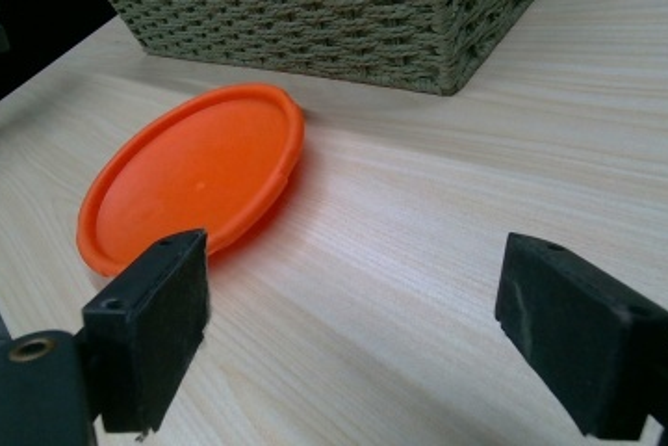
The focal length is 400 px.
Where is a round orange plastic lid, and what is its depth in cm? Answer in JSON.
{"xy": [197, 173], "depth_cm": 25.9}
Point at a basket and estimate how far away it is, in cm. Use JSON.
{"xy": [412, 45], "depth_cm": 21.5}
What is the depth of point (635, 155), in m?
0.16
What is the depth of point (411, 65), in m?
0.23
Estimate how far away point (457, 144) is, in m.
0.20
